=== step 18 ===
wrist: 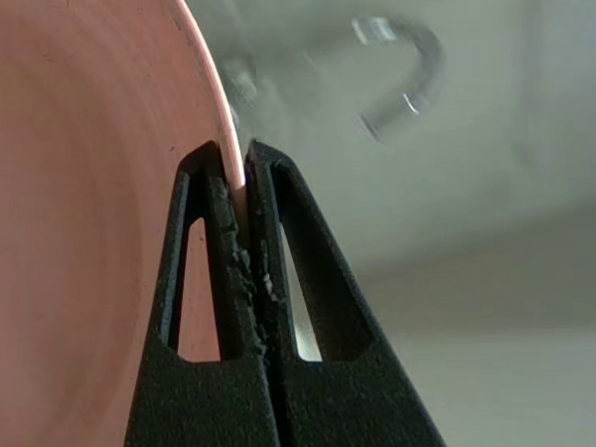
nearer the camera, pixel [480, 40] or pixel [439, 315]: Pixel [480, 40].
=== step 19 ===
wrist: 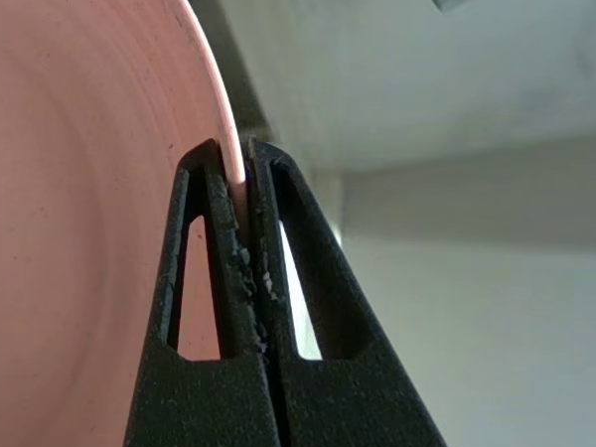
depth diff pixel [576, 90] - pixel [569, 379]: 143 millimetres.
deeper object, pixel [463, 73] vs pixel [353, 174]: Pixel [353, 174].
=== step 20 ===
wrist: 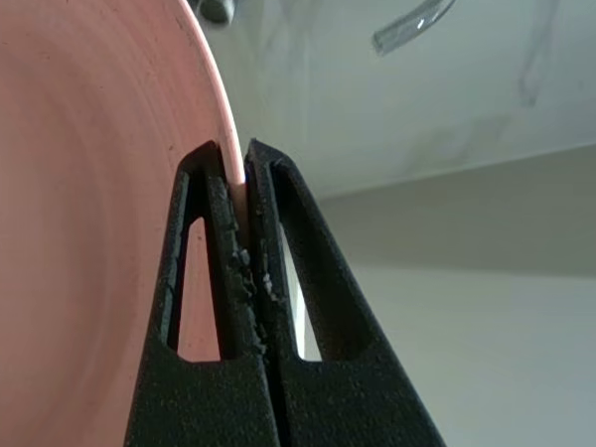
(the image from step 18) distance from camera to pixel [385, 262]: 1075 millimetres.
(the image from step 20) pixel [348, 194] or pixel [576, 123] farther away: Pixel [348, 194].
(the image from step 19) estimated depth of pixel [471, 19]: 830 millimetres.
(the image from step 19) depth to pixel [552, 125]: 932 millimetres.
